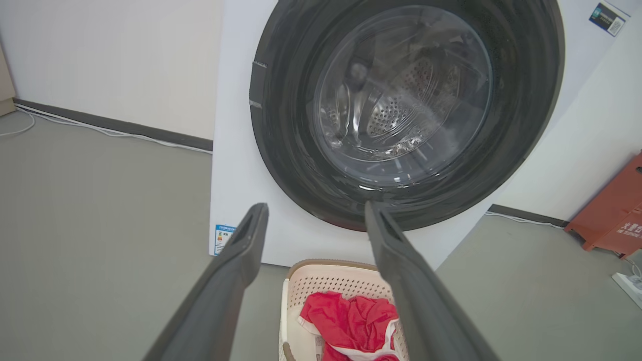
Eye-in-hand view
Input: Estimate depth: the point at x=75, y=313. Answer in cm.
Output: approximately 46.2 cm
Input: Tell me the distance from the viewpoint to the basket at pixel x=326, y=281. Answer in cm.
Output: approximately 58.8 cm
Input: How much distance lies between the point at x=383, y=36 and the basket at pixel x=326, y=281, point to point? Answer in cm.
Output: approximately 50.5 cm
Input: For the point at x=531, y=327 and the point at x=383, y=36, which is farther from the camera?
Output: the point at x=531, y=327
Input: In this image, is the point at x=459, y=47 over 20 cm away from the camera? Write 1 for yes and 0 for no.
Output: 1
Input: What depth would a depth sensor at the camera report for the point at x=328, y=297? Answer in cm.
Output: approximately 59.5 cm
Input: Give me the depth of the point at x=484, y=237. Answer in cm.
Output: approximately 110.0 cm
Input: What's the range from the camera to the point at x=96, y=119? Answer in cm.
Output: approximately 96.5 cm
